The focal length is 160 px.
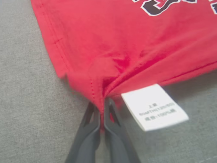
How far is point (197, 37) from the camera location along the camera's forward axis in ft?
0.522

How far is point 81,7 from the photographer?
219 millimetres

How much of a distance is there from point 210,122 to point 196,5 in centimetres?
14.5

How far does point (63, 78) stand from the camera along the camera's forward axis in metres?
0.158

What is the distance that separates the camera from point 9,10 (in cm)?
26.6

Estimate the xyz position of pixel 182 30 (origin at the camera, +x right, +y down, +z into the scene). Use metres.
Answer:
(0.079, -0.055, 0.171)

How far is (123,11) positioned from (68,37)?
80 mm

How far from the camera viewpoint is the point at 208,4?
197mm

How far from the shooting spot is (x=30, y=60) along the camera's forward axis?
17.7cm

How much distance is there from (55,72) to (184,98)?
0.420ft

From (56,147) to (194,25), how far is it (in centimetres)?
18.4

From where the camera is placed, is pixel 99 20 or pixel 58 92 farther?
pixel 99 20

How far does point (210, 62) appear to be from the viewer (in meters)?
0.142

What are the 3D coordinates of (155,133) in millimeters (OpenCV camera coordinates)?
(38, 43, 131)

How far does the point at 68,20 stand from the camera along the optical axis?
201 millimetres

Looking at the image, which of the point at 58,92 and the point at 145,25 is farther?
the point at 145,25

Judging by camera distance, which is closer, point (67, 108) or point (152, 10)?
point (67, 108)
